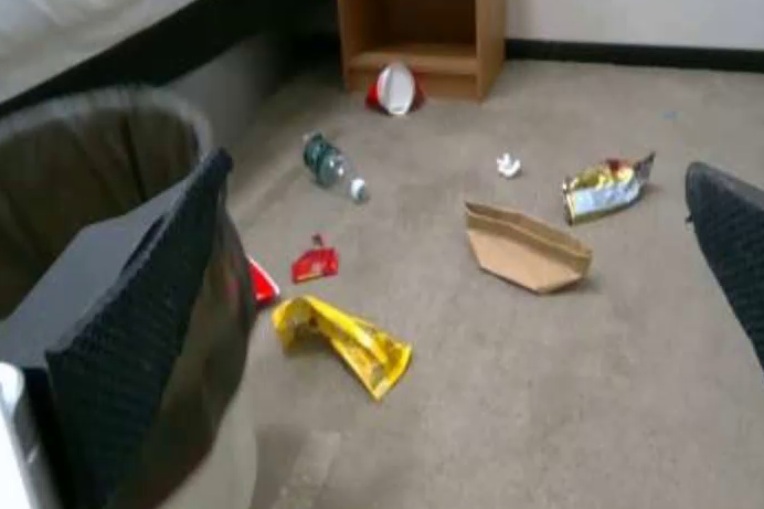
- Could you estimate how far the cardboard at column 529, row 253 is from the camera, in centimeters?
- 80.9 centimeters
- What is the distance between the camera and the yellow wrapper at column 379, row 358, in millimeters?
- 662 millimeters
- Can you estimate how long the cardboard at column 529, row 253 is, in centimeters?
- 18.9 centimeters
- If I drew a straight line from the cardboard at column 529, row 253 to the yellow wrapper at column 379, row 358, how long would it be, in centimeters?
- 27.3 centimeters
